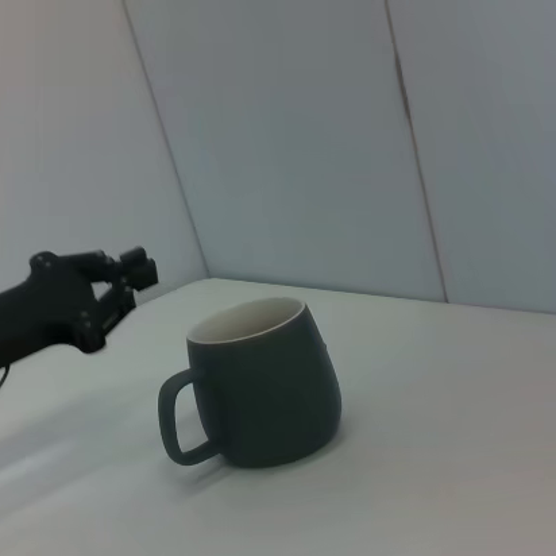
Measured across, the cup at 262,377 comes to 115 millimetres.
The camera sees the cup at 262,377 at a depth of 497 millimetres.
